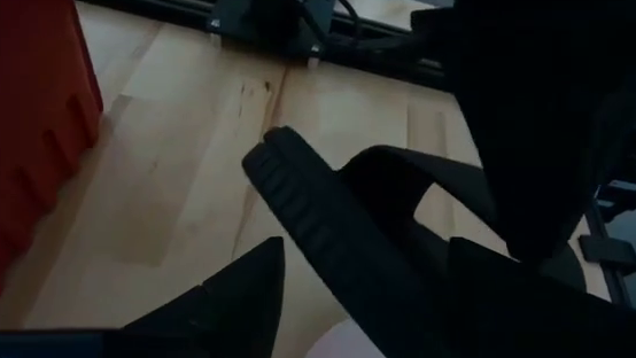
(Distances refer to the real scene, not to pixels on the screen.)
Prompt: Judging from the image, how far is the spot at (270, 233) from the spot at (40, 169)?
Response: 16.0cm

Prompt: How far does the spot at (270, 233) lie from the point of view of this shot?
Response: 30.1cm

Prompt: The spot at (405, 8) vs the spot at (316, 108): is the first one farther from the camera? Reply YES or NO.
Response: YES

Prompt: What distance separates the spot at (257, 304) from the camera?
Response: 7.9cm

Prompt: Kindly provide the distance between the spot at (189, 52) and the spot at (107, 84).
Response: 9.0cm

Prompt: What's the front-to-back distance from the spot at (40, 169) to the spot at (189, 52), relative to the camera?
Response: 15.6cm

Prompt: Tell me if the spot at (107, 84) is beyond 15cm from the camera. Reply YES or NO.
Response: YES

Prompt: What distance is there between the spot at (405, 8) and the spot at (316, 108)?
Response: 26.6cm

